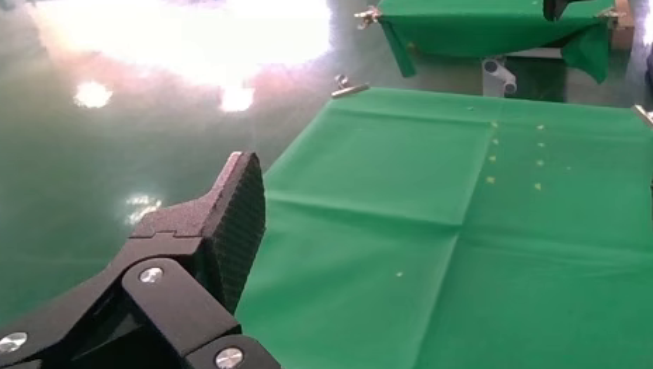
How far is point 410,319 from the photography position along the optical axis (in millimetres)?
751

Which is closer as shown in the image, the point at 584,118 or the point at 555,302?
the point at 555,302

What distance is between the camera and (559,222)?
2.792ft

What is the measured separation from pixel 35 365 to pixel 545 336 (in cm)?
69.5

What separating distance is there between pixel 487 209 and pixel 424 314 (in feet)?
0.707

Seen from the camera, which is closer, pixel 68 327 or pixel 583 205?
pixel 68 327

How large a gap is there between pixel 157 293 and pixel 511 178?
34.96 inches

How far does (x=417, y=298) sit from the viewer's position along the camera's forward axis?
0.776 metres

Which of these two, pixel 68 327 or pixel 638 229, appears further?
pixel 638 229

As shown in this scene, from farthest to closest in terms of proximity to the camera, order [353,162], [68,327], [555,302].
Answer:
[353,162], [555,302], [68,327]

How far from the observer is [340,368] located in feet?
2.332

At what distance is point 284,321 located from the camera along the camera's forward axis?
0.767 metres

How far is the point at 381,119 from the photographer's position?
109.4cm

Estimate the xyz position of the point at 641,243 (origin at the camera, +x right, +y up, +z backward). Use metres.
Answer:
(0.437, -0.084, -0.803)

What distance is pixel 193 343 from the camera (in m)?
0.097

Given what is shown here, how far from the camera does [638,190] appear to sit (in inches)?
35.02

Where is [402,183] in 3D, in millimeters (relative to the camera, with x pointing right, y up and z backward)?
(121, 3, -955)

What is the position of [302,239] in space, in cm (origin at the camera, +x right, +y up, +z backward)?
(-2.9, -7.5, -87.3)

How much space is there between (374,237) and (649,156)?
49.3 cm

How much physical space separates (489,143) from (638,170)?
0.808 feet

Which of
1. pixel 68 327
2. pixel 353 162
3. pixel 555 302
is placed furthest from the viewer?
pixel 353 162

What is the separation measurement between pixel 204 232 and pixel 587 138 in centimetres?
100.3

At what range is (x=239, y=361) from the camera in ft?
0.300
